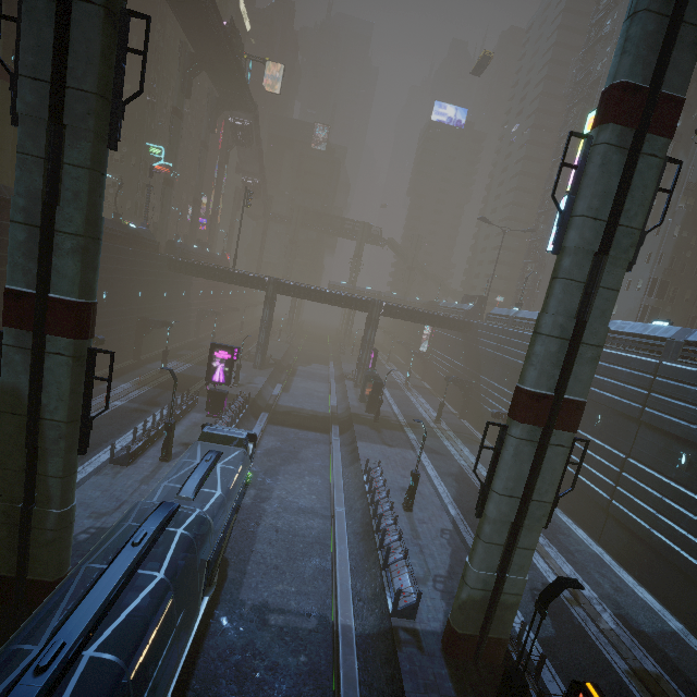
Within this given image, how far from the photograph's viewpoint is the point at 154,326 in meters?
38.4

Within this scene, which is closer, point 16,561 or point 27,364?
point 27,364

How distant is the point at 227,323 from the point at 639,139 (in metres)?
74.5

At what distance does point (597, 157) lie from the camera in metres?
10.0

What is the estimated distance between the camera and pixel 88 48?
876cm

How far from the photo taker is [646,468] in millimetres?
19703

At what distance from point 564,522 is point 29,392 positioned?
96.7 ft

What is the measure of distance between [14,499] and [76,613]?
6.54 metres

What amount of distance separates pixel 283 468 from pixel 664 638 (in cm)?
2145

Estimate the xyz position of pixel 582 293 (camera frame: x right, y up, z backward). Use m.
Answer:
(7.55, 1.78, -11.27)

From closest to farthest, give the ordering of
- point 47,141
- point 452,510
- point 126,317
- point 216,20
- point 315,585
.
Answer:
point 47,141 < point 315,585 < point 452,510 < point 126,317 < point 216,20

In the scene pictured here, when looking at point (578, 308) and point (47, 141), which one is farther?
point (578, 308)

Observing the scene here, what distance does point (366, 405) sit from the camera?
37625 mm

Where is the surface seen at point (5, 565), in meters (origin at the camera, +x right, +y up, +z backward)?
(-10.73, -6.80, -10.91)

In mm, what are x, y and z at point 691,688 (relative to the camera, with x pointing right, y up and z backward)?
(13184, -13100, -13414)

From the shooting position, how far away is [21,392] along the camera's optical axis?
10.1m

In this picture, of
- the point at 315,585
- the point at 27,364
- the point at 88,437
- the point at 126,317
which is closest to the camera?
the point at 27,364

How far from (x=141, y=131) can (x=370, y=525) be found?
2278 inches

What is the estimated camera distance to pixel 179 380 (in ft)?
116

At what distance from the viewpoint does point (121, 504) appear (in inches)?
656

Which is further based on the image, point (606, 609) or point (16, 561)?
point (606, 609)

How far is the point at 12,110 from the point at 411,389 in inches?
1930

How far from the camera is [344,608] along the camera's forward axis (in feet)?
46.3
